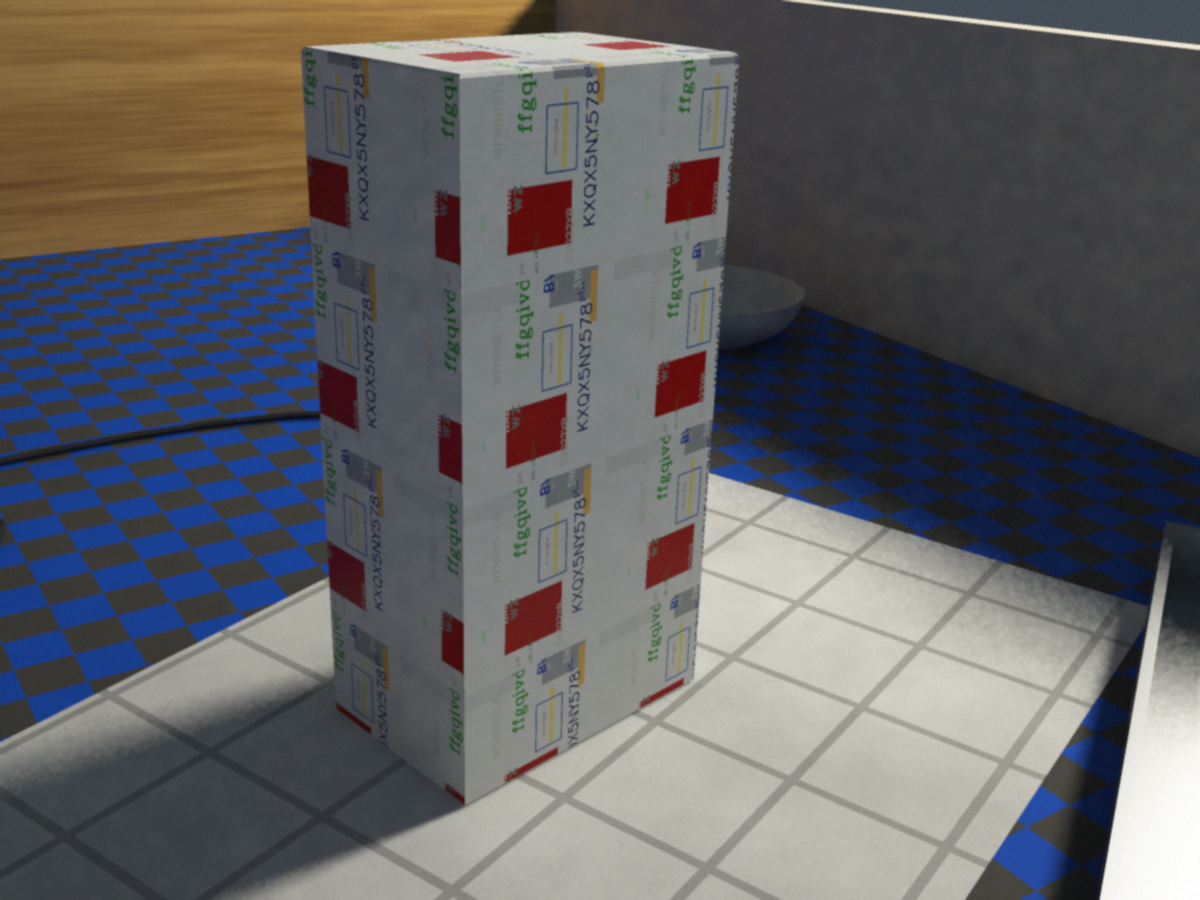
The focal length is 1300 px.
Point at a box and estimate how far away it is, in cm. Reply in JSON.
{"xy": [514, 381], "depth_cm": 29.9}
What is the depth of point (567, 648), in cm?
34.2
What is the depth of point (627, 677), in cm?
36.6
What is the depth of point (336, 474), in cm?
33.6
